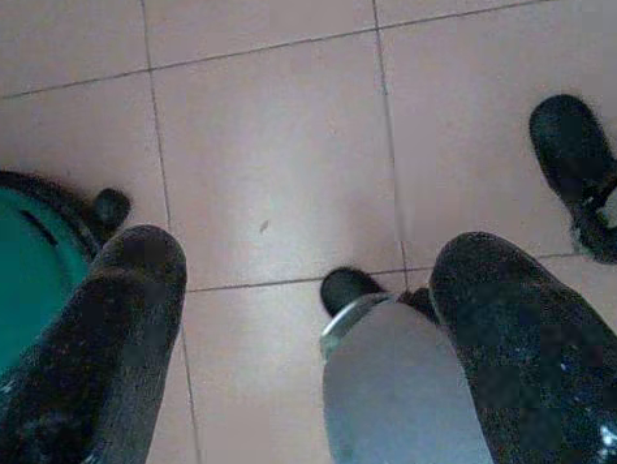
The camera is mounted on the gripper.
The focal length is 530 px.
Please give distance of the spot at pixel (552, 127) from the floor tiles located at (270, 155). No need to be exact. Answer in a sentence.
I get 0.32 metres.
what depth is the floor tiles located at (270, 155) at
No need to be exact. Tell me briefly.
0.65 metres from the camera.
Give me the depth of the spot at pixel (508, 103). No need to be exact. Tell me briefly.
0.62 metres.
